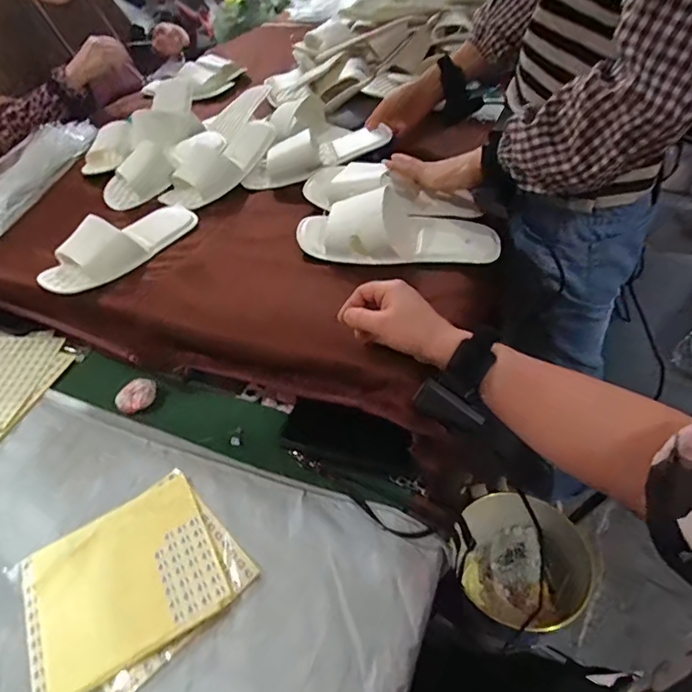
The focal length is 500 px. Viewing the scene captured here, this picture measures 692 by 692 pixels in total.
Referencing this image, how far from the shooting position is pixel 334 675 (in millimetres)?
428

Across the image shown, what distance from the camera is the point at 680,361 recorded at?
2.849ft

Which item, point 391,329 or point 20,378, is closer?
point 391,329

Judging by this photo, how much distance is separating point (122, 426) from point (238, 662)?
329mm

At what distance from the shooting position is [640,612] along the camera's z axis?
95.1 cm

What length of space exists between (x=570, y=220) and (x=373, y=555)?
0.478m

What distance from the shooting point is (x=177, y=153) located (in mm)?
884

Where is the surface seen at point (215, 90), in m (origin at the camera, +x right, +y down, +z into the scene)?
(-0.313, -0.611, 1.190)

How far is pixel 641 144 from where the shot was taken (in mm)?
468

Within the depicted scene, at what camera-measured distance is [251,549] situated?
511mm

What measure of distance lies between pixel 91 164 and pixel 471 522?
1.036 meters

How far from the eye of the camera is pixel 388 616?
45.3 centimetres

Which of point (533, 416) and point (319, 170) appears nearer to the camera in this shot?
point (533, 416)

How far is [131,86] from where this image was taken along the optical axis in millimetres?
1179

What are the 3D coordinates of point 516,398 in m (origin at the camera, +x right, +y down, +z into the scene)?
(0.159, 0.049, 0.466)

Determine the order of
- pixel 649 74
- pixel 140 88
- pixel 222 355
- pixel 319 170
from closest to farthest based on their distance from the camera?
pixel 649 74, pixel 222 355, pixel 319 170, pixel 140 88

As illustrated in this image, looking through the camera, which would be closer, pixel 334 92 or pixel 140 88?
pixel 334 92

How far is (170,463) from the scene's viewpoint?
1.962 ft

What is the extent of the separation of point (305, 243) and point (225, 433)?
0.914 feet

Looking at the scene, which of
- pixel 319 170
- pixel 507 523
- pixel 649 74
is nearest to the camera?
pixel 649 74

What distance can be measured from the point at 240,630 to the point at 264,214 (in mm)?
556

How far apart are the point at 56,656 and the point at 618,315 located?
3.461 ft

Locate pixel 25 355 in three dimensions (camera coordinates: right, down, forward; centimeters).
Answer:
(-48.2, 1.4, 75.0)
